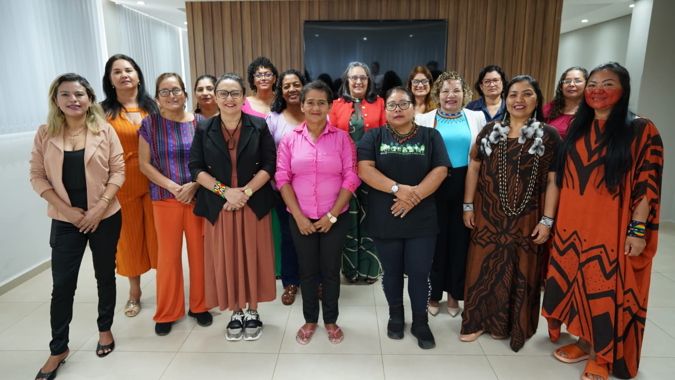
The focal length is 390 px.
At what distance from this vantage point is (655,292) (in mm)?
3465

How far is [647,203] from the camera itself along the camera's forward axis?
2029 mm

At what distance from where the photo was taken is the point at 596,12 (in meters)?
6.30

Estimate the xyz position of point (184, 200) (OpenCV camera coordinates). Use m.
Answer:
(-0.99, 0.07, 2.56)

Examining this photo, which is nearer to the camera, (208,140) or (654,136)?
(654,136)

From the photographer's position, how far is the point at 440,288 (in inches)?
119

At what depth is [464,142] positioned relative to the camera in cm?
269

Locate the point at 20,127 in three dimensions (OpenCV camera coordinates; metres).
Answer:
(-2.96, -0.58, 3.69)

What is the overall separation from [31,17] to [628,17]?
8511 mm

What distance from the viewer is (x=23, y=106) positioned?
371 centimetres

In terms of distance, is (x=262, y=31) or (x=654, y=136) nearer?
(x=654, y=136)

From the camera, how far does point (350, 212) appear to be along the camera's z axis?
3.34 meters

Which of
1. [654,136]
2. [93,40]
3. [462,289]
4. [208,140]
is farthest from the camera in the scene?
[93,40]

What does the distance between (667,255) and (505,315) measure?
10.3 ft

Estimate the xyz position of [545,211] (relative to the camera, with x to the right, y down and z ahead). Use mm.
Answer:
(1245, 129, 2359)

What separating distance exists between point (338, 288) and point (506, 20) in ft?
14.5

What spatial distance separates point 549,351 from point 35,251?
451 centimetres

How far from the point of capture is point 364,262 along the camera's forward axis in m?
3.58

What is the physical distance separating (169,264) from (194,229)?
30 centimetres

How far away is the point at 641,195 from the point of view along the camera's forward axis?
2.03 m

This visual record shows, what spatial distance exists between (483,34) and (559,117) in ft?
8.25

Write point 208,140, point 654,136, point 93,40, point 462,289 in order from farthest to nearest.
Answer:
1. point 93,40
2. point 462,289
3. point 208,140
4. point 654,136
